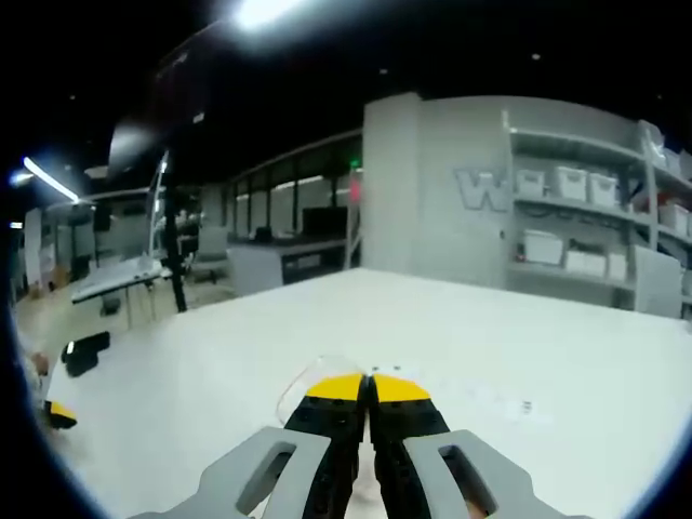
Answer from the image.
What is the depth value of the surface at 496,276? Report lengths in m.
2.140 metres
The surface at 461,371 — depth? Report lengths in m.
0.308 metres
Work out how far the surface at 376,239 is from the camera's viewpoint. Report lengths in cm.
296.5 centimetres
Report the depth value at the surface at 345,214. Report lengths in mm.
3009 millimetres
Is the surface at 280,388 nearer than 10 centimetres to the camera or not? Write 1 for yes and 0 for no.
0
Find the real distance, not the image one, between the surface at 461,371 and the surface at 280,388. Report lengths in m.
0.269 metres
